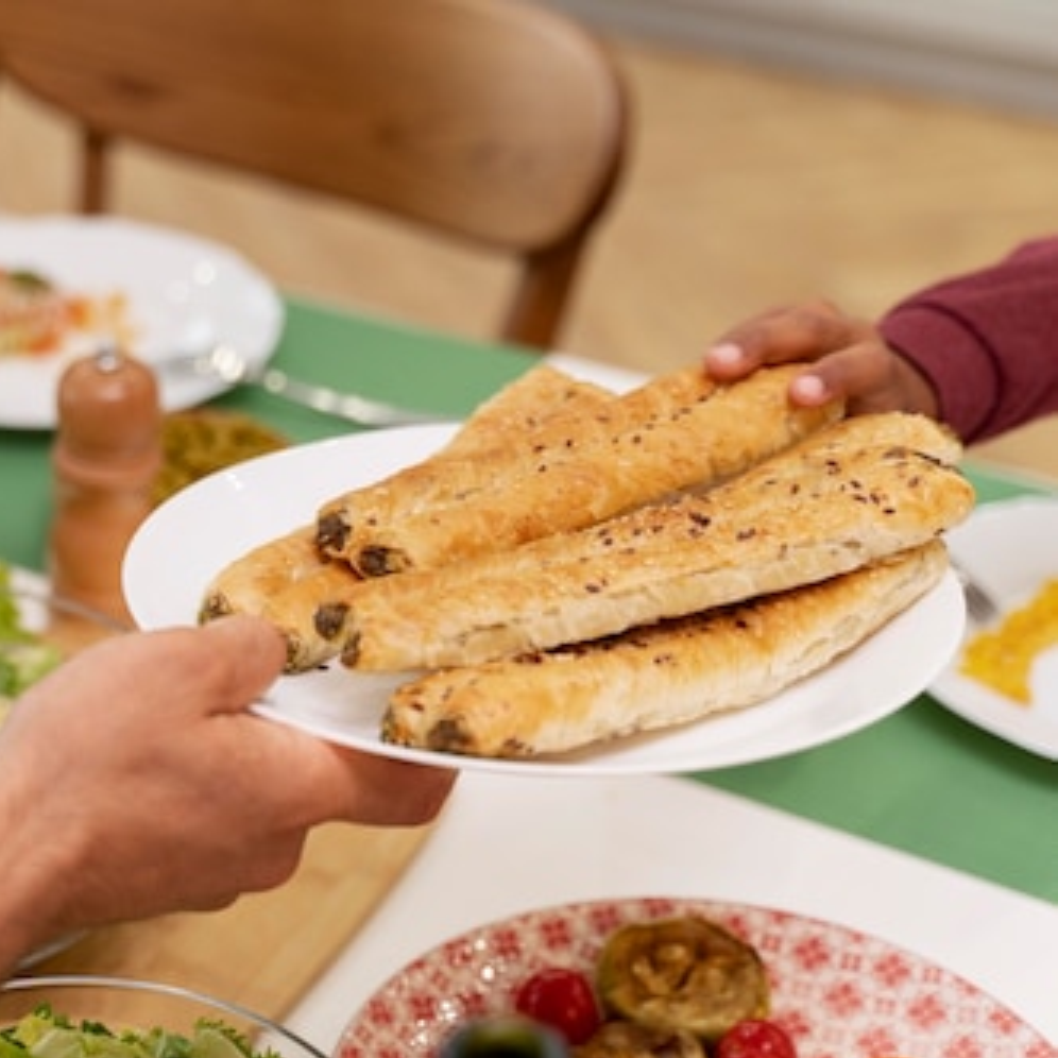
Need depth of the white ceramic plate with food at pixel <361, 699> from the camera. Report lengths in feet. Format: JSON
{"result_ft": 3.9}

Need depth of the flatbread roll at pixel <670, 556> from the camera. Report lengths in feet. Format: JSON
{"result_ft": 3.9}

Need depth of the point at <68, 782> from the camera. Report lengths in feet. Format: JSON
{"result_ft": 3.6}

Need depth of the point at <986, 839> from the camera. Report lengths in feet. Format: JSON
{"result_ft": 4.6}

